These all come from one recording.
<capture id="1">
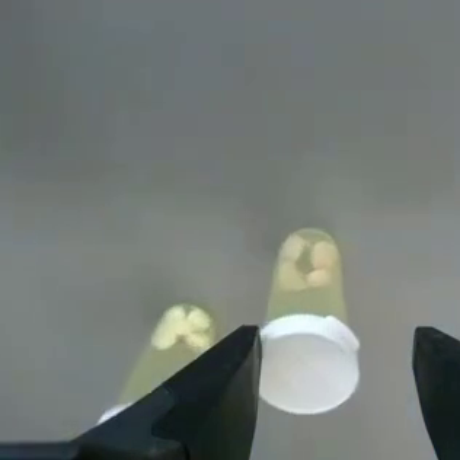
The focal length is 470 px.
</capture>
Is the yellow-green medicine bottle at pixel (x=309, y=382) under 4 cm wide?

yep

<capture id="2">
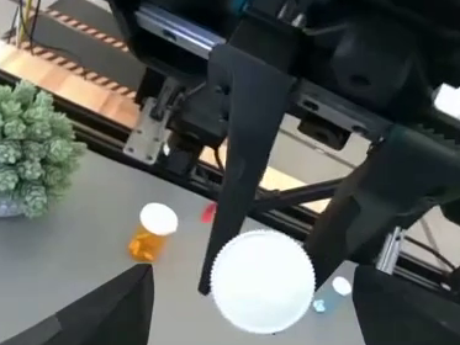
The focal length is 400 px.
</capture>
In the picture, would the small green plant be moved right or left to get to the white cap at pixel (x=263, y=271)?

right

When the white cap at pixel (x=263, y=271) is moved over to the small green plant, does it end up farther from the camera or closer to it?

farther

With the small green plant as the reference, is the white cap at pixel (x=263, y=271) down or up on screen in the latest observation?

down

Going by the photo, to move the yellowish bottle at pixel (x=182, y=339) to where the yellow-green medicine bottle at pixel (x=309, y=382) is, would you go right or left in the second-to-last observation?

right

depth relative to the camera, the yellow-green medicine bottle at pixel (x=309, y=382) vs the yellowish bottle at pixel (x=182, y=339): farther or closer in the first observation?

closer

